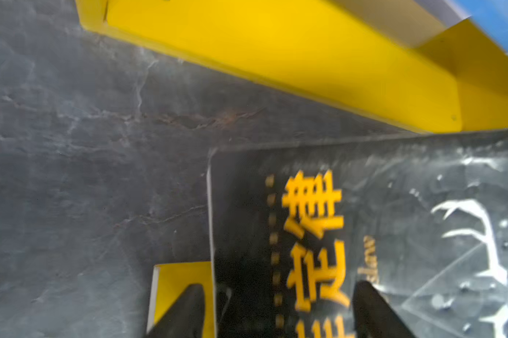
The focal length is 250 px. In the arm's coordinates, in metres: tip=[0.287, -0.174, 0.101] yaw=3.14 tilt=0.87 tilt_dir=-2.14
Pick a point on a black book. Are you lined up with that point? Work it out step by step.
Black book: at (475, 223)
Going straight down, the gripper lands at: (272, 300)
Error right in the picture ≈ 0.082 m
Error up in the picture ≈ 0.026 m
Picture right, in the arm's axes = (cos(yaw), sin(yaw)) = (cos(3.14), sin(3.14)) = (-1.000, 0.002)
Picture up, in the arm's axes = (-sin(yaw), cos(yaw)) = (-0.002, -1.000)
Move = error right * picture right + error up * picture up = 0.082 * (-1.000, 0.002) + 0.026 * (-0.002, -1.000) = (-0.082, -0.026) m
New position = tip + move = (0.287, -0.174) + (-0.082, -0.026) = (0.205, -0.200) m
Length of the move = sqrt((-0.082)^2 + (-0.026)^2) = 0.086 m
Lined up (within 0.02 m)? 0.086 >= 0.02, so no
